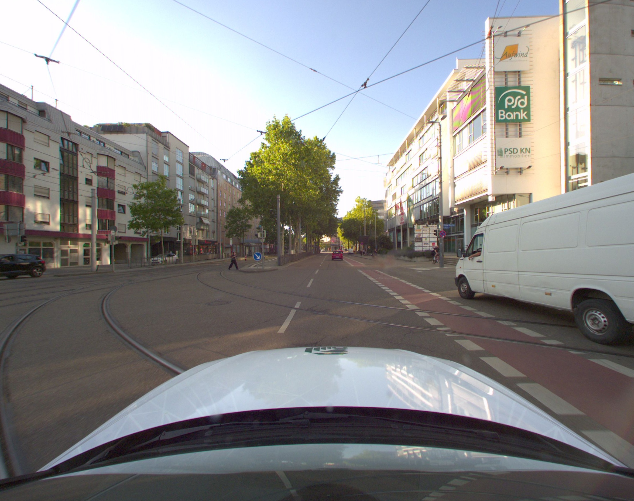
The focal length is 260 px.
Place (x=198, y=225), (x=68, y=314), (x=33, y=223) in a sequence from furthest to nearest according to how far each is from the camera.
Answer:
(x=198, y=225), (x=33, y=223), (x=68, y=314)

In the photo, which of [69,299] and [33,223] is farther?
[33,223]

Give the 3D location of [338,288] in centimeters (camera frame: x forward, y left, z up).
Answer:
(1015, -85, -147)

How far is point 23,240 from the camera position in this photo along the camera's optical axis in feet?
73.6

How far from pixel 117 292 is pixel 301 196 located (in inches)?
708

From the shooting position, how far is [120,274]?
1909 centimetres

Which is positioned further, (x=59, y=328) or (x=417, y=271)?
(x=417, y=271)

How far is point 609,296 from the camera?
4083 mm

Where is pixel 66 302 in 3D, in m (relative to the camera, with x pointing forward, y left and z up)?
(8.62, 8.05, -1.64)

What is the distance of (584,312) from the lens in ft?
14.1

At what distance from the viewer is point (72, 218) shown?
31.5 metres

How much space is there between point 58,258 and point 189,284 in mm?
28024

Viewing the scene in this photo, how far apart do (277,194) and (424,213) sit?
107 feet

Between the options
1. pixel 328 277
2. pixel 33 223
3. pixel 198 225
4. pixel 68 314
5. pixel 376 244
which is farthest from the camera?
pixel 198 225

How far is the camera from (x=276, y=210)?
27.4m

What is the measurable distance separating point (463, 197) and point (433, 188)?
10.7 metres

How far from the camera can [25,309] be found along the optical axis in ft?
24.6

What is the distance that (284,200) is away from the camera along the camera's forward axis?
2687 cm

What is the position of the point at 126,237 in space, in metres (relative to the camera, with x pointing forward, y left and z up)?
(37.80, 26.96, 1.88)

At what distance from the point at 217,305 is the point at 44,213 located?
109 feet

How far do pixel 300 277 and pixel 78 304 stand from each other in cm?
884

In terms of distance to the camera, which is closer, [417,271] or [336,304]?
[336,304]

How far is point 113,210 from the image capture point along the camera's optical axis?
121 feet
